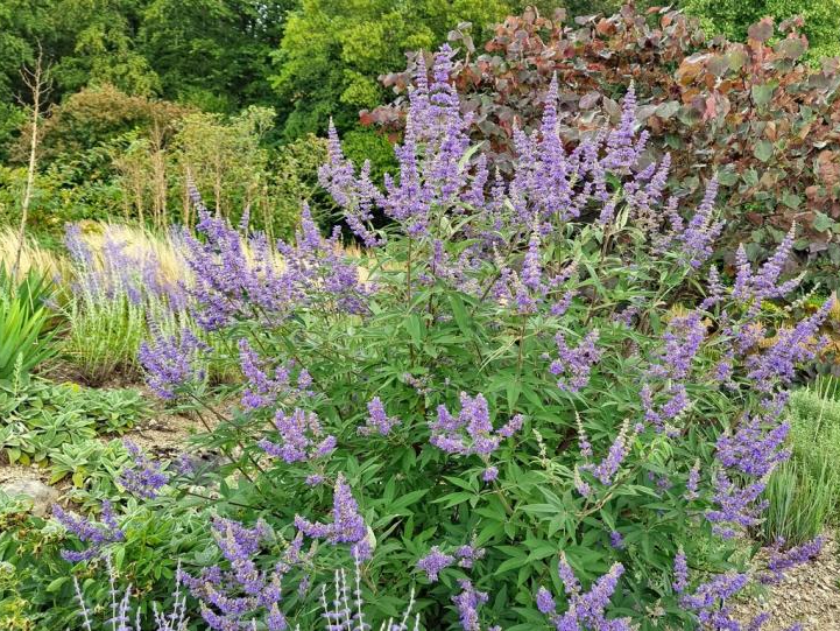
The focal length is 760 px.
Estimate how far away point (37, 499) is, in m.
4.117
